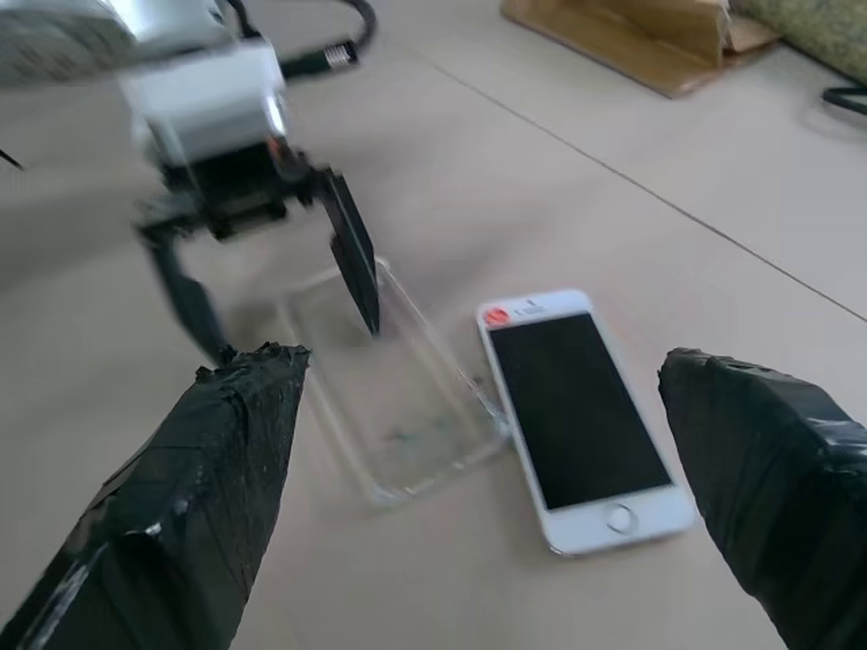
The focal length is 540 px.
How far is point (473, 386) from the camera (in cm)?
23.4
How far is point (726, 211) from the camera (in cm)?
29.8
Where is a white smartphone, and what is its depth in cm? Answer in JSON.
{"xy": [581, 417], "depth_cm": 21.8}
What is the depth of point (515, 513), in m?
0.20
